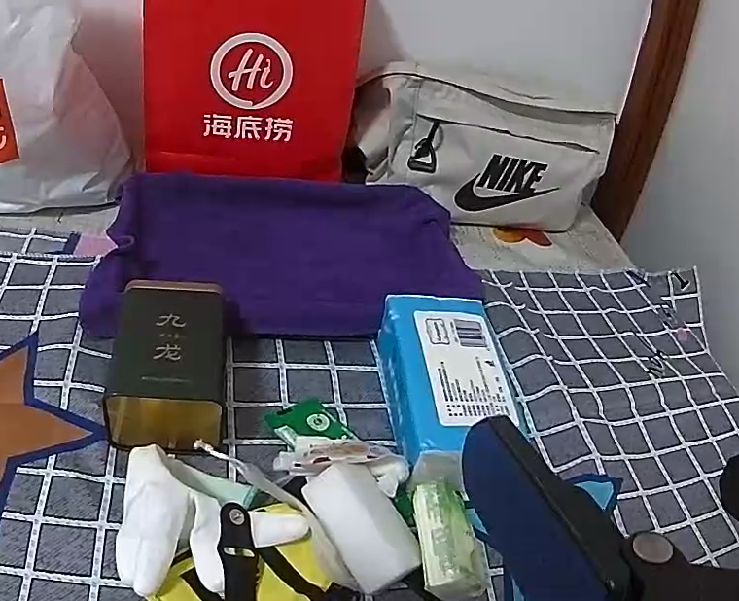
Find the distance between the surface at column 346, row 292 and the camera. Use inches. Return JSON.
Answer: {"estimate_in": 22.6}
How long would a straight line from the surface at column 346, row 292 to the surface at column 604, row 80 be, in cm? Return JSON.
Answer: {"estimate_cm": 56.7}
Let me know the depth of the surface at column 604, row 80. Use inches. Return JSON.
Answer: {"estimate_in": 32.6}
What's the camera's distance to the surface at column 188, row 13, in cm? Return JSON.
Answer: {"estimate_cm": 52.0}
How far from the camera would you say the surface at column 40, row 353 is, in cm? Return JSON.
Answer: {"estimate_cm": 42.2}
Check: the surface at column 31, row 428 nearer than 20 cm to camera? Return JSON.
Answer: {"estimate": false}
